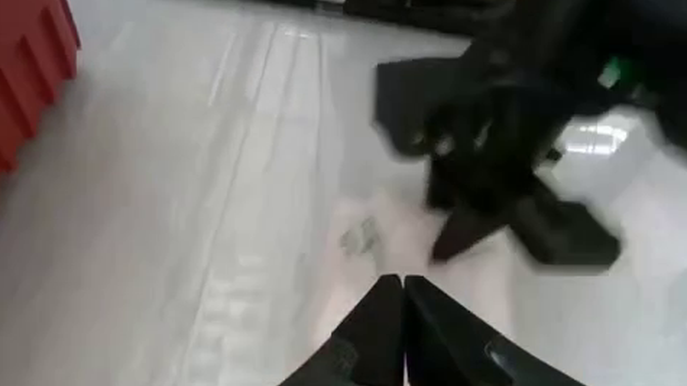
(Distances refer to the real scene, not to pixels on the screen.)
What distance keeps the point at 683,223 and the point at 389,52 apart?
305 millimetres

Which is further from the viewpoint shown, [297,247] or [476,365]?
[297,247]

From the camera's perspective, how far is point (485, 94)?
0.232 meters

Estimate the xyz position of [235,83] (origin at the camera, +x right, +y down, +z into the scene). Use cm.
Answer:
(-9.4, -9.6, 41.8)

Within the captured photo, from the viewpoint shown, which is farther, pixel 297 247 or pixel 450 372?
pixel 297 247

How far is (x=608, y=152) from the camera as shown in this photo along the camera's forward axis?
0.426 m

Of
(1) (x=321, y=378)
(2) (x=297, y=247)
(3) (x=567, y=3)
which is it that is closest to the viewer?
(1) (x=321, y=378)

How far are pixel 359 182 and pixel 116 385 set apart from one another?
212 mm

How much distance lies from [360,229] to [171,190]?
13.9 cm

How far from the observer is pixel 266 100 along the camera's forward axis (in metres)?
0.411

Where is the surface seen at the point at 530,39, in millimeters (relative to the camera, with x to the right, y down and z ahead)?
(92, -75, 231)

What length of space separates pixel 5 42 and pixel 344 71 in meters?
0.258

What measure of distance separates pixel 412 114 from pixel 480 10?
312mm

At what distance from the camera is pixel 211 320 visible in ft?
0.942

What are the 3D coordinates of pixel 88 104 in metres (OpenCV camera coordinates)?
(-0.202, -0.070, 0.381)

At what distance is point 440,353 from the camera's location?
70 mm

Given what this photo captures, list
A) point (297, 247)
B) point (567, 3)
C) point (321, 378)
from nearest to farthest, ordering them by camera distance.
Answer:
point (321, 378), point (567, 3), point (297, 247)

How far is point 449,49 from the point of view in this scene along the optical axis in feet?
1.577

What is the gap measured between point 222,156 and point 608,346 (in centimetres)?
31.1

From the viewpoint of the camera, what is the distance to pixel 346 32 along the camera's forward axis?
0.480 meters

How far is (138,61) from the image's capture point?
0.420 metres

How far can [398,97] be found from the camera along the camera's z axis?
0.255 metres

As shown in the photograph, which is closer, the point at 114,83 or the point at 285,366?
the point at 285,366
